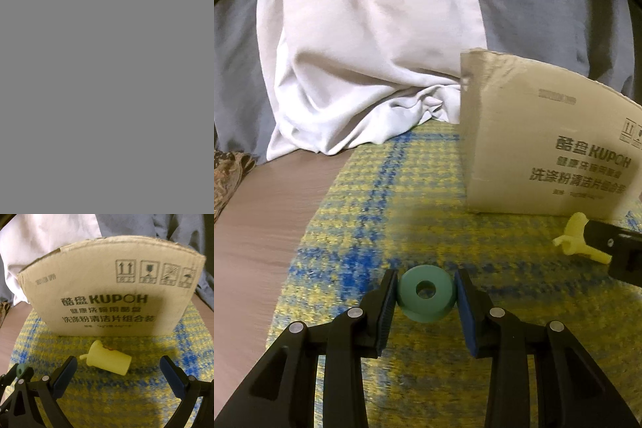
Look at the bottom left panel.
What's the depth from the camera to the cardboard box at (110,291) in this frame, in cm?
10.1 cm, roughly.
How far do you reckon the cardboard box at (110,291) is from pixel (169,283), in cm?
~6.1 cm
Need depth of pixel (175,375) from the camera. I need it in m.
Its depth is about 0.061 m.
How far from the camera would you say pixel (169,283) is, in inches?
Roughly 3.3 in from the viewpoint.
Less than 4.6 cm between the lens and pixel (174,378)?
no
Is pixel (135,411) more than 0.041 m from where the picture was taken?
yes
